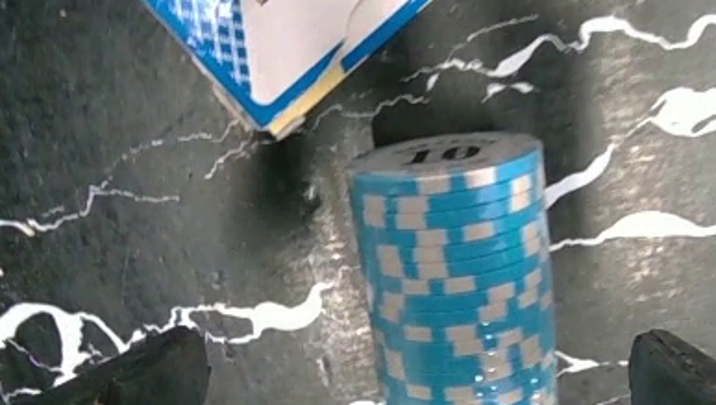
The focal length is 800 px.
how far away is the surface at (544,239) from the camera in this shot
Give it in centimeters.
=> 15.9
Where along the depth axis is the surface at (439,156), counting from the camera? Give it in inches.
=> 6.3
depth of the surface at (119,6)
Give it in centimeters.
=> 18.2
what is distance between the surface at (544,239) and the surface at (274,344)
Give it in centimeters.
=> 7.8
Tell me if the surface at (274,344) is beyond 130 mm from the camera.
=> Yes
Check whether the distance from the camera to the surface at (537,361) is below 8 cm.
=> No
